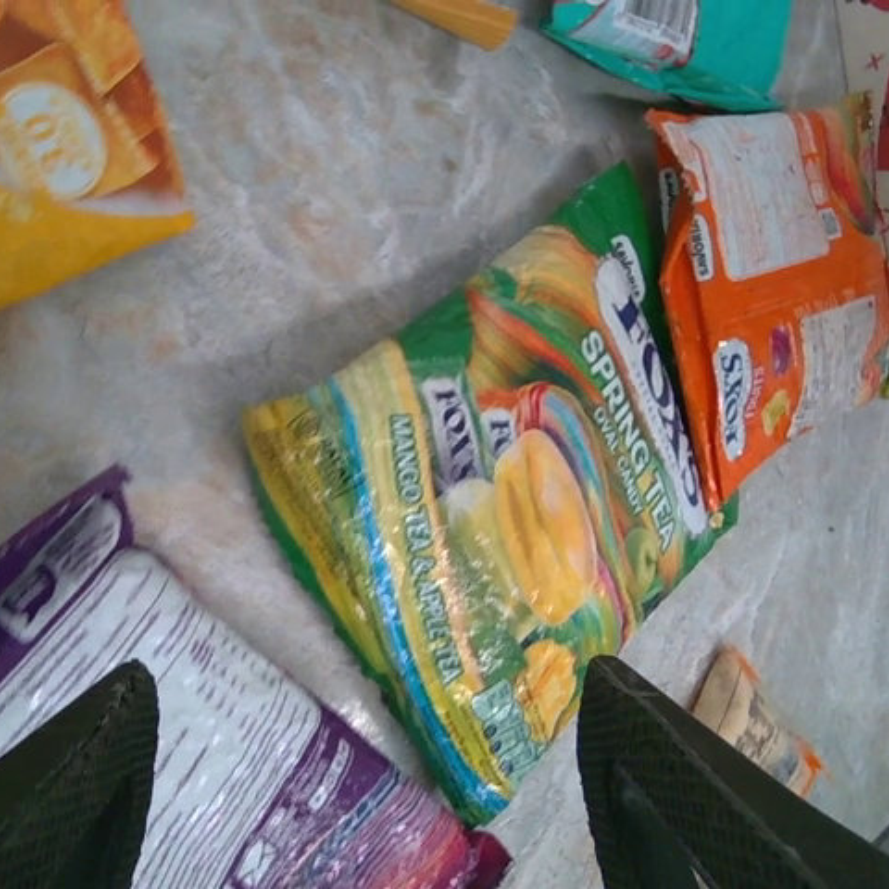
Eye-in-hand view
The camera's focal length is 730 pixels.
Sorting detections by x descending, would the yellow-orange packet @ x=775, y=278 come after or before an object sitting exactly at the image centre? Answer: before
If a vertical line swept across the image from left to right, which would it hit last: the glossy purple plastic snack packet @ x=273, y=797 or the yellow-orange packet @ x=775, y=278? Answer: the yellow-orange packet
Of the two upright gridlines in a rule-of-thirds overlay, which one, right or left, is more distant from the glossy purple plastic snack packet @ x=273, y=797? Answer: right
